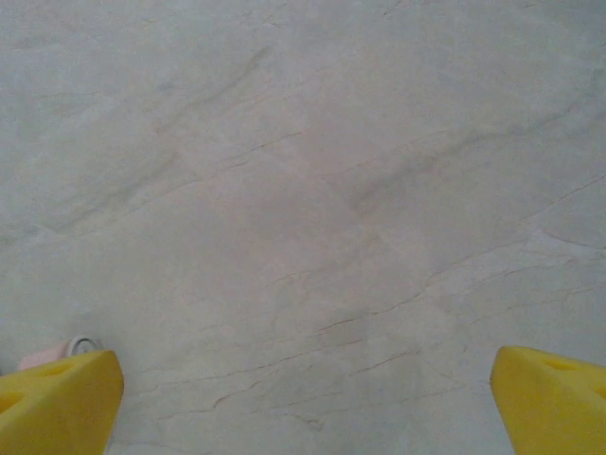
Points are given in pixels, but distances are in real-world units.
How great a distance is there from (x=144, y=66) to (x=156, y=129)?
5.2cm

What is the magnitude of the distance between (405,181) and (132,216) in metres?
0.17

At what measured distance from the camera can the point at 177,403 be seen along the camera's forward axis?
199 mm

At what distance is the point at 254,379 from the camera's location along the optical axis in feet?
0.65

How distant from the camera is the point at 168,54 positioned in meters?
0.26

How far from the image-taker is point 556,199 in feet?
0.68

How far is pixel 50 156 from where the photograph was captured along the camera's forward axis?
0.815 ft

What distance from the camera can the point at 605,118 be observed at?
8.52 inches

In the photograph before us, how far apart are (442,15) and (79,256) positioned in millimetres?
281

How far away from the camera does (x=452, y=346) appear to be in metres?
0.19

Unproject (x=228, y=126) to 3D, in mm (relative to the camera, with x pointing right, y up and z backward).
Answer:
(-45, 66, -240)

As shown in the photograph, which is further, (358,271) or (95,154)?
(95,154)

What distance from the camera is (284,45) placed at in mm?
252

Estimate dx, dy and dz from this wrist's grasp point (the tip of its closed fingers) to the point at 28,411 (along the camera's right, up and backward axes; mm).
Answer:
(-49, 3, 28)

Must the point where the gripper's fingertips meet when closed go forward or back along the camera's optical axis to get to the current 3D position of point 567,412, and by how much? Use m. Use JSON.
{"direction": "back", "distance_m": 0.025}

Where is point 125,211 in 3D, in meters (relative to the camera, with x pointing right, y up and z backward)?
(-0.108, 0.011, -0.232)

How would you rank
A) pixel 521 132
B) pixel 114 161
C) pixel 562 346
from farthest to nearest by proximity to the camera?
pixel 114 161 → pixel 521 132 → pixel 562 346

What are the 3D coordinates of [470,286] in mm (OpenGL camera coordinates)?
(93, -31, -200)

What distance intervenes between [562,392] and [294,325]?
14.6cm

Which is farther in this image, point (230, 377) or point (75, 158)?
point (75, 158)

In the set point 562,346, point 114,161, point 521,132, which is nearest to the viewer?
point 562,346

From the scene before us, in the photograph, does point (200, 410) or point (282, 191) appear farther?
point (282, 191)

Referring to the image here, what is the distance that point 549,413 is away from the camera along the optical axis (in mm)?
73

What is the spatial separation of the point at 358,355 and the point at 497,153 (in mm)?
142

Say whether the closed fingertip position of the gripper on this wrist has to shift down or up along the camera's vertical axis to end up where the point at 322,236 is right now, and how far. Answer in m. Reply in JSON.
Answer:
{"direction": "up", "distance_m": 0.031}

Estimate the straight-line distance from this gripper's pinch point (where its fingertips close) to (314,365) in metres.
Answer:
0.11

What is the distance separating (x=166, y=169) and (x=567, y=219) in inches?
9.36
